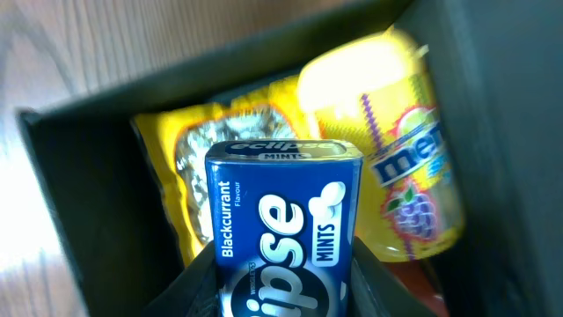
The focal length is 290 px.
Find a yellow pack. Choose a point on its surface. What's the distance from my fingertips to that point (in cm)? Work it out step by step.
Where the fingertips would meet: at (278, 262), depth ≈ 9.5 cm
Yellow pack: at (364, 91), depth ≈ 10.8 cm
Forward = object depth - fingertip depth = 10.8 - 9.5 = 1.3 cm
Right of the fingertips ≈ 3.3 cm
Down from the fingertips ≈ -6.0 cm
Total distance = sqrt(forward^2 + right^2 + down^2) = sqrt(1.3^2 + 3.3^2 + (-6.0)^2) = 7.0 cm
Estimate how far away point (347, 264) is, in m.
0.072
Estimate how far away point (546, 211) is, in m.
0.110
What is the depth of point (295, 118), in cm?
15.8
